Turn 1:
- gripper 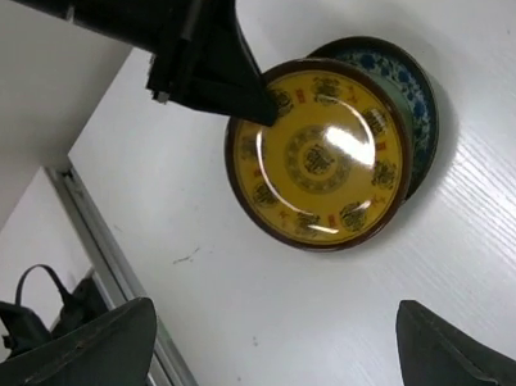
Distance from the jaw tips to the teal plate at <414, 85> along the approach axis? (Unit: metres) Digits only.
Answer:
0.256
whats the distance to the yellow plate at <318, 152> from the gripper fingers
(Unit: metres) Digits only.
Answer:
0.272
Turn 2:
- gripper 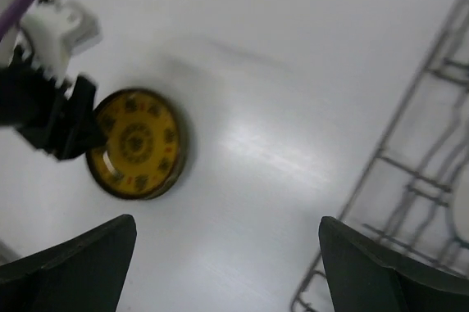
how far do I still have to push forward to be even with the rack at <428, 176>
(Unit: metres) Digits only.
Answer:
0.137
